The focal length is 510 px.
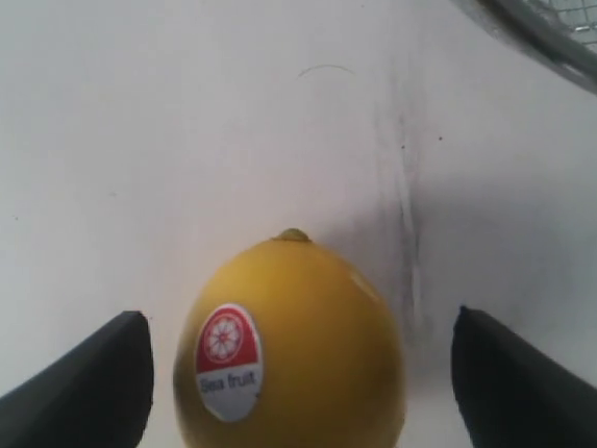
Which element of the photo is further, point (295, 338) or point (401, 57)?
point (401, 57)

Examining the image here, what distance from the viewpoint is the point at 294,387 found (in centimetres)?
10.7

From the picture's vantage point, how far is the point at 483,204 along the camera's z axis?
179 millimetres

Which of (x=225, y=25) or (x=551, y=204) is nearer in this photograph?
(x=225, y=25)

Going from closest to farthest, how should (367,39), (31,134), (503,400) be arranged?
(503,400) → (31,134) → (367,39)

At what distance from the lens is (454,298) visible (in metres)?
0.18

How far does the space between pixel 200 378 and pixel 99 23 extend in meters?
0.11

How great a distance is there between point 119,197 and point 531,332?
0.14 metres

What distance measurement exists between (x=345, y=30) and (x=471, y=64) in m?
0.05

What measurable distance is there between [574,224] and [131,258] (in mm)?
151

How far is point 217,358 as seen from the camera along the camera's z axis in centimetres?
11.0

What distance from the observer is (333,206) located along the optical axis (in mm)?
168

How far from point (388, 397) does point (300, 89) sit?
0.10m

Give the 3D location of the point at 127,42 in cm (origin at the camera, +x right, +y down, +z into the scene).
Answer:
(-5.2, -5.5, 15.5)

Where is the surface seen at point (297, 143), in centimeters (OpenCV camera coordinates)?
(0.0, -2.6, 16.5)

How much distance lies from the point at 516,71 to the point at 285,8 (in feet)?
0.28

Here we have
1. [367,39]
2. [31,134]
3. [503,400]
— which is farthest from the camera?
[367,39]

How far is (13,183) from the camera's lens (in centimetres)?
14.8

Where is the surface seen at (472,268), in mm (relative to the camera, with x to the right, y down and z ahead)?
(60, 15, 177)

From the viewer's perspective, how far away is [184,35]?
0.520ft

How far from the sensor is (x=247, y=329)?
0.11 meters

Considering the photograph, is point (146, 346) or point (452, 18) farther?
point (452, 18)

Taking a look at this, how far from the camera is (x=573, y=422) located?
0.07m
